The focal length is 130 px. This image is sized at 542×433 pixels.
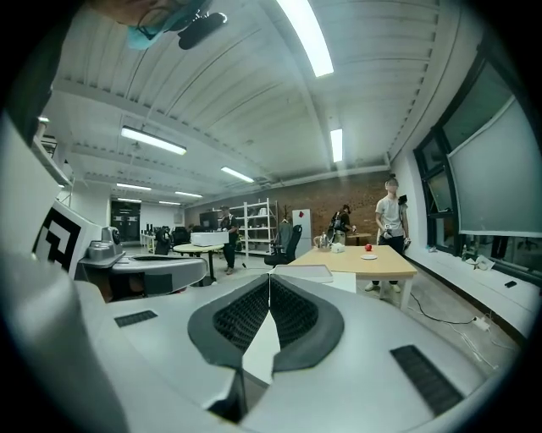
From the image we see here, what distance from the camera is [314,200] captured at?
3837mm

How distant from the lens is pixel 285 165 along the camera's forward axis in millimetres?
3634

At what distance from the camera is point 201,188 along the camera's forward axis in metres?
5.031

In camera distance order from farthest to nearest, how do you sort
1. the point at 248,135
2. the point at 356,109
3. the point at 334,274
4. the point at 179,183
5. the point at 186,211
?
the point at 186,211
the point at 179,183
the point at 248,135
the point at 356,109
the point at 334,274

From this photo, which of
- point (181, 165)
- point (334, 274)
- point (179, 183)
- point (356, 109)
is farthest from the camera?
point (179, 183)

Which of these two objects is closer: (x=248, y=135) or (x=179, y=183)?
(x=248, y=135)

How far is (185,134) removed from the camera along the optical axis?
1770mm

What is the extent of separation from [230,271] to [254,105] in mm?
3198

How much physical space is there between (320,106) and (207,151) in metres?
2.464

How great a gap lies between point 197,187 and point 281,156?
151.79 inches

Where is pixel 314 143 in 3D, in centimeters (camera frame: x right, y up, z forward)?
(94.3, 157.2, 252.3)

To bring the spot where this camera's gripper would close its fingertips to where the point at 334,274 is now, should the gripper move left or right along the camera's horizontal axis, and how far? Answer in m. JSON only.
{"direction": "right", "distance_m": 0.415}

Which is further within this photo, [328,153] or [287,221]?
[287,221]

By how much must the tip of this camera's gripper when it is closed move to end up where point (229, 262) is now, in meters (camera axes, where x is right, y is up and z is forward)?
(-0.926, -1.018, 2.596)

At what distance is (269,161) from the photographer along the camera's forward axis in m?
3.387

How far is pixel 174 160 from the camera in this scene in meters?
2.687

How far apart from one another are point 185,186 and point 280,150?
420.7 cm

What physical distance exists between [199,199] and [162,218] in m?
1.980

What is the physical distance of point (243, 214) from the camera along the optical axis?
4797 millimetres

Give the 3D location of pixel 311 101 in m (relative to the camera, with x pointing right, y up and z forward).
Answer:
(0.535, 1.541, 1.353)

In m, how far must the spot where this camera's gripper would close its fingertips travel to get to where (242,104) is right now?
2.204

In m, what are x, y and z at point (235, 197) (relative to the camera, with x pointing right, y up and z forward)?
(-1.556, 0.761, 5.441)

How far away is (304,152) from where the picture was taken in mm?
2920

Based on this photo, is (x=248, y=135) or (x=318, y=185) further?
(x=318, y=185)

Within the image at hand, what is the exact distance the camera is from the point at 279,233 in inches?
157.55

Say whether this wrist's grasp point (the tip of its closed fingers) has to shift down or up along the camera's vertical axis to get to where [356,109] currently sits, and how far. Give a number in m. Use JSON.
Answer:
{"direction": "up", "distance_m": 1.733}

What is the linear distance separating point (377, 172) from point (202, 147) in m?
4.490
